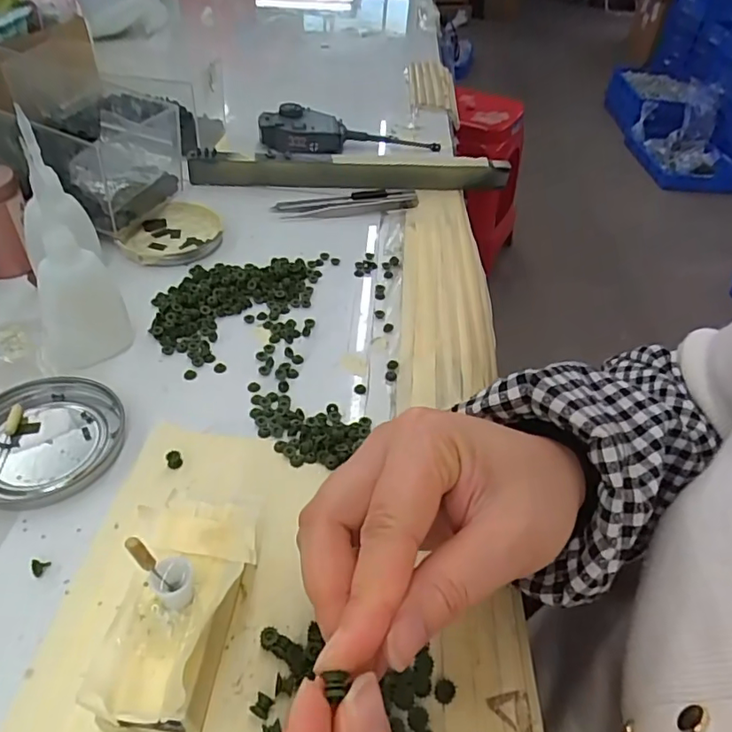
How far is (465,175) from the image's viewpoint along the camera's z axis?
51.5 centimetres

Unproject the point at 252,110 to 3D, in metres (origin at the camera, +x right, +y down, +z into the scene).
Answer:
(-0.228, -0.512, 1.096)

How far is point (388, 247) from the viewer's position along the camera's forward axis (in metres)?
0.446

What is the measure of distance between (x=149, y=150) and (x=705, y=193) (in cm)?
250.1

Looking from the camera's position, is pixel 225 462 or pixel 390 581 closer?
pixel 390 581

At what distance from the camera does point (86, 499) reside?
0.867 feet

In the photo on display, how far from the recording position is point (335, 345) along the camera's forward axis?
0.357 m

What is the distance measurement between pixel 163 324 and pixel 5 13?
40.8 centimetres

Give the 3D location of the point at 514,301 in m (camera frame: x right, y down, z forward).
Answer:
(0.530, -0.229, 1.952)

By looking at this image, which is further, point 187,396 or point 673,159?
point 673,159

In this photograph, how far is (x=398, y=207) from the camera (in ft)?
1.603

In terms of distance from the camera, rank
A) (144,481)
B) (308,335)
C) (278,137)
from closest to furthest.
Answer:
(144,481)
(308,335)
(278,137)

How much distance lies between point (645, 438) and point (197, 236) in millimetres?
356

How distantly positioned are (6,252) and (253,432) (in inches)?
9.02

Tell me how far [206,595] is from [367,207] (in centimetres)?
36.2

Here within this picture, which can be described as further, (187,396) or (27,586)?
(187,396)

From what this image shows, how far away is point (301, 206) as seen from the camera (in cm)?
48.2

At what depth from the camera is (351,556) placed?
174 mm

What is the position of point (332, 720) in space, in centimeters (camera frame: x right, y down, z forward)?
(-0.9, 9.1, 14.1)

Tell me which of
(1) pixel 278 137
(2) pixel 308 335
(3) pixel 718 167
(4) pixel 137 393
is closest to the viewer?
(4) pixel 137 393

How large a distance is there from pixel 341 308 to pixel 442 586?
0.815ft

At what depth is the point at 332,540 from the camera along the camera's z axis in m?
0.177

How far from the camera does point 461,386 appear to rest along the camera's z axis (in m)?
0.337
